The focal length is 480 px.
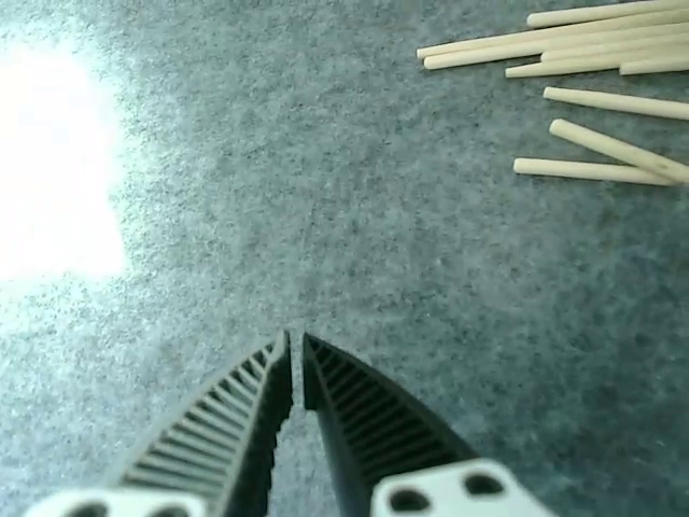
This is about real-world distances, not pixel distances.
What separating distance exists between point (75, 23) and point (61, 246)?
0.526 feet

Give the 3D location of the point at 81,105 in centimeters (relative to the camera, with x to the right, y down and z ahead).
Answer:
(-14.4, -8.5, 26.9)

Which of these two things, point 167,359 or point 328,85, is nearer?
point 167,359

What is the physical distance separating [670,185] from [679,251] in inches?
0.95

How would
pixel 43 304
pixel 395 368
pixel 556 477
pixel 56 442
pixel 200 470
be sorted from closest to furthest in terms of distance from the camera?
pixel 200 470
pixel 556 477
pixel 395 368
pixel 56 442
pixel 43 304

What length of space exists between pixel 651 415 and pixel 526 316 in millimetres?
44

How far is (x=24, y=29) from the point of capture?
1.041 feet

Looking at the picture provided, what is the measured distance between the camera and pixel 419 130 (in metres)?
0.202

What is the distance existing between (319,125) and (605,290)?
0.133 metres

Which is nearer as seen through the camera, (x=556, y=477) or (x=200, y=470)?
(x=200, y=470)

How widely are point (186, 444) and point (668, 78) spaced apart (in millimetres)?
203

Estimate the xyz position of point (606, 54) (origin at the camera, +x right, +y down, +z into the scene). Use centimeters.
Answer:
(10.1, -7.9, 18.6)

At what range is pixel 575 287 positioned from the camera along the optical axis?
162 millimetres

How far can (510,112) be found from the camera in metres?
0.193

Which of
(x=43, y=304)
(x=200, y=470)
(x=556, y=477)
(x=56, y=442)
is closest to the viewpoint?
(x=200, y=470)

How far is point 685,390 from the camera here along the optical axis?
5.61 inches

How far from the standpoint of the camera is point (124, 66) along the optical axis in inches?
10.72

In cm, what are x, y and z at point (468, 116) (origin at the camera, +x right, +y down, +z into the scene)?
(5.1, -5.8, 19.8)

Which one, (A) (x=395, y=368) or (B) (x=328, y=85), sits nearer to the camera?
(A) (x=395, y=368)

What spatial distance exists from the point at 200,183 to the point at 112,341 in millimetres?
79

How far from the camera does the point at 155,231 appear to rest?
221 millimetres

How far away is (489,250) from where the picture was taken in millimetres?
175

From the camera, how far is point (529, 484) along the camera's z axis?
14.5cm
